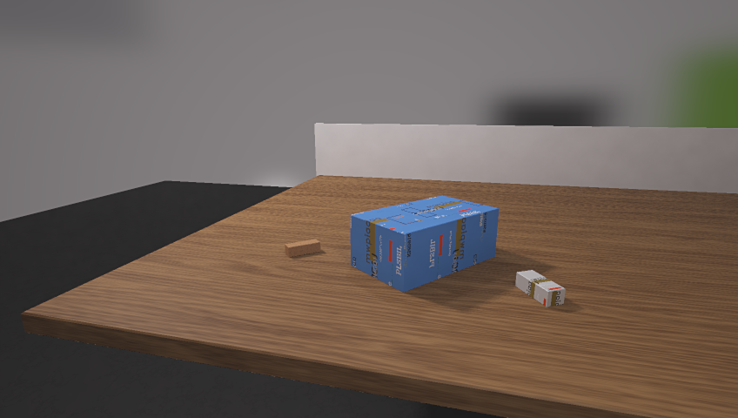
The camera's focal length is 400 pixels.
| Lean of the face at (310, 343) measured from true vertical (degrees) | 90 |
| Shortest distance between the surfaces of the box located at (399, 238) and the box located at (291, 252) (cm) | 9 |
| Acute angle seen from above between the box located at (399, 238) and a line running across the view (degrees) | 39 |
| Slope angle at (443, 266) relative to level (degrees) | 90 |
